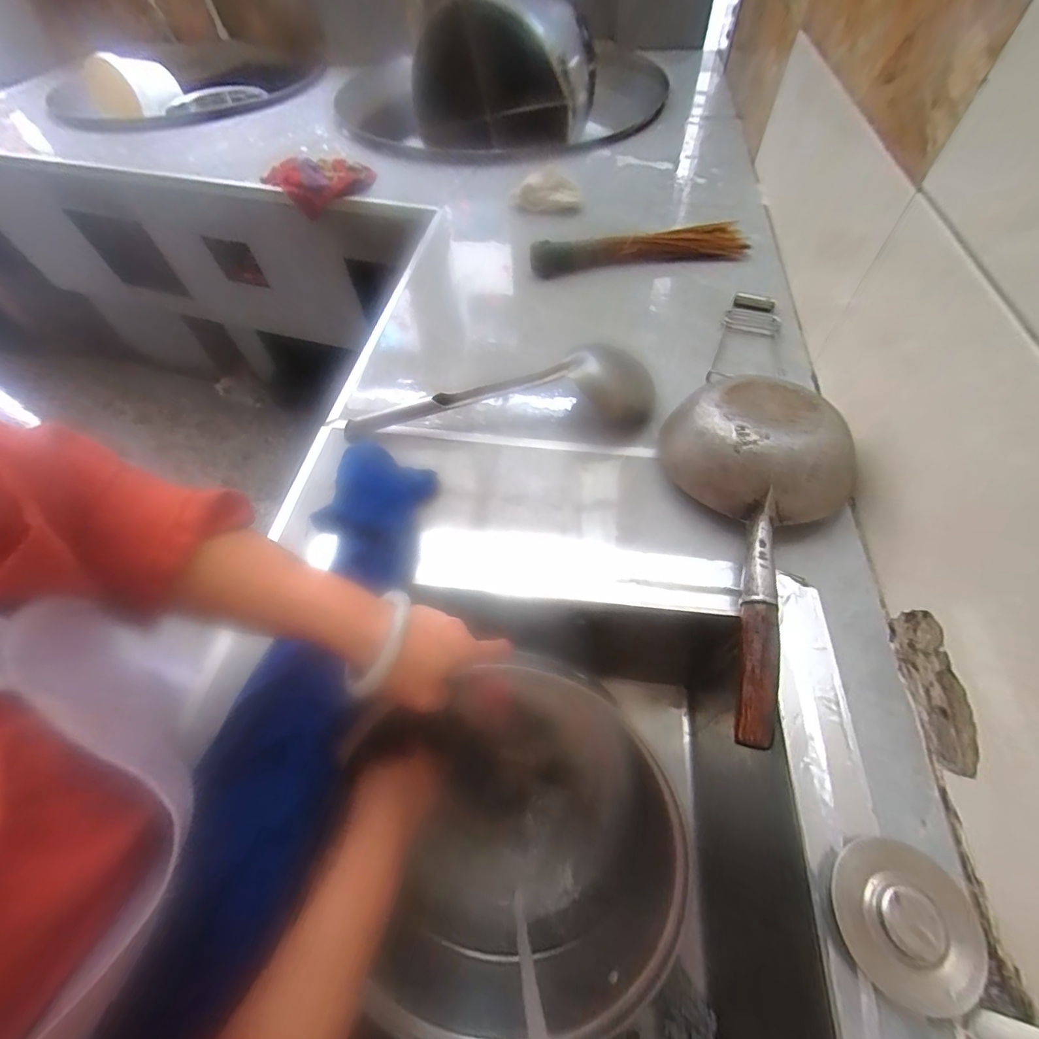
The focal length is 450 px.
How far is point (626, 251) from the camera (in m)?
0.717
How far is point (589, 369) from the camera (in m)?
0.491
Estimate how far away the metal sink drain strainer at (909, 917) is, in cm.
28.8
